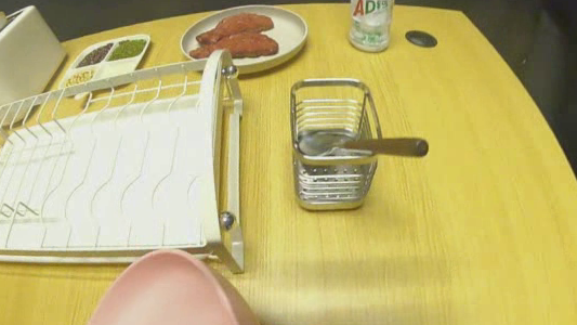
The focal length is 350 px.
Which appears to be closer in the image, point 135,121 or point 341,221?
point 341,221

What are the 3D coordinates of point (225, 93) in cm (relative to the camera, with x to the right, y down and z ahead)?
(-7.8, -10.2, 44.2)

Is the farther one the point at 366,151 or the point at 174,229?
the point at 174,229

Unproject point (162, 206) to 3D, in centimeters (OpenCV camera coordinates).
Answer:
(-13.4, 5.2, 36.0)

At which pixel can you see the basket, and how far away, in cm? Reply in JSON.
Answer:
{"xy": [335, 190], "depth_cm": 32.8}

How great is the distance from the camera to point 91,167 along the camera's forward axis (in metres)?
0.403

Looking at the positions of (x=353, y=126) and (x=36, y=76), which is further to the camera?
(x=36, y=76)

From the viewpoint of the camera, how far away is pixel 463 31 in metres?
0.536

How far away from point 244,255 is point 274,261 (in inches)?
1.22

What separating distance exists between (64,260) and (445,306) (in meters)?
0.381

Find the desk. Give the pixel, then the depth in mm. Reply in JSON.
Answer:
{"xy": [462, 278], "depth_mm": 284}

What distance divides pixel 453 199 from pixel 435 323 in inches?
5.71

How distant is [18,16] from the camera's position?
433 millimetres

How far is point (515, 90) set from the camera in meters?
0.437

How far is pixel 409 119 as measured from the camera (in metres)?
0.413

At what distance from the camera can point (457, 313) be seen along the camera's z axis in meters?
0.263

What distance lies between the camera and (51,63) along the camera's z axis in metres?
0.540

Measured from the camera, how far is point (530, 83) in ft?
2.330

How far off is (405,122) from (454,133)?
0.202 feet

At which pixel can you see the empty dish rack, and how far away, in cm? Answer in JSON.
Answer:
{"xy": [94, 169], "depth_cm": 40.0}
